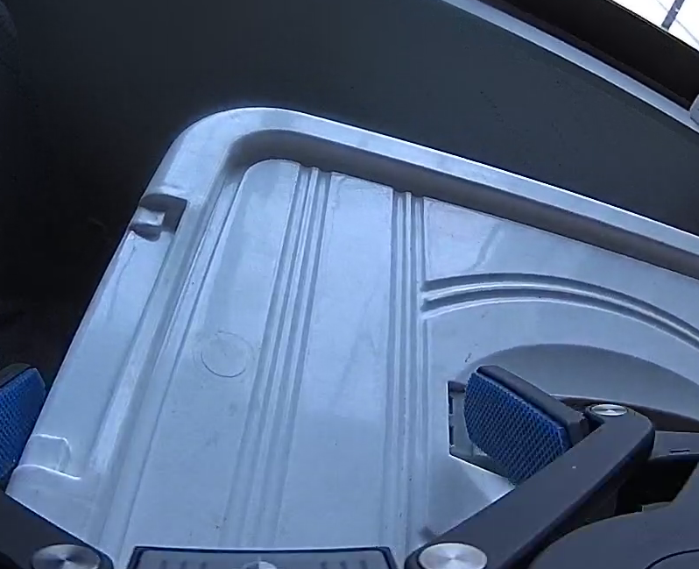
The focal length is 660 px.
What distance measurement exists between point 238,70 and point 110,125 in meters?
0.229

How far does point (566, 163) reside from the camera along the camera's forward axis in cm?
88.9

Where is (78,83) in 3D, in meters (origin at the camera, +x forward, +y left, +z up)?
(0.890, 0.399, 0.295)

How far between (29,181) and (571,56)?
0.758m

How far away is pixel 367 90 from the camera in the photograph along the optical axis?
0.860 metres

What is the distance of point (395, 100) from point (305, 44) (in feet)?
0.466

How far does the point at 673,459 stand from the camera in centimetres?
9.6

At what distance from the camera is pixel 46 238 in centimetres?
91.0

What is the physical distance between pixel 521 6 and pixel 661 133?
27.4cm

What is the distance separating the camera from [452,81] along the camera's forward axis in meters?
0.838

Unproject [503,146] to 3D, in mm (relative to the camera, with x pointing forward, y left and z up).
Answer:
(889, -216, 186)

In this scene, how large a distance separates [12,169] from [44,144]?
0.279 ft

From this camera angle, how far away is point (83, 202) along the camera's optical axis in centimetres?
100.6

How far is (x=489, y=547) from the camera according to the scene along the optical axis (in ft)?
0.234

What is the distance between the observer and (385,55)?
0.825 m

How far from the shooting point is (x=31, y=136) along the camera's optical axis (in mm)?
803

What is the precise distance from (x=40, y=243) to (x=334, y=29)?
522 mm

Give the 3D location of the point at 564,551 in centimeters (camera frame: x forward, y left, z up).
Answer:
(6.8, -2.5, -3.0)
